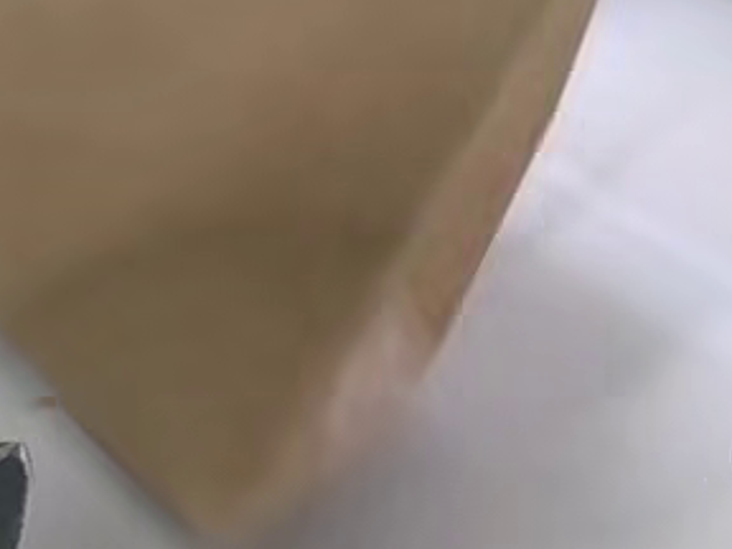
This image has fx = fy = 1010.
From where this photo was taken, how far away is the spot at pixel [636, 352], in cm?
30.2 centimetres
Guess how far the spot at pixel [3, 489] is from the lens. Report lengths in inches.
3.6 inches
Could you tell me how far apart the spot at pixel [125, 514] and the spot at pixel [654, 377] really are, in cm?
16.0 centimetres
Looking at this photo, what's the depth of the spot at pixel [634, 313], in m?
0.316 metres
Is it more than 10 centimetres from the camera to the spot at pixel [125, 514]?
yes
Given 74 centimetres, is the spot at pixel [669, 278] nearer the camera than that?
yes
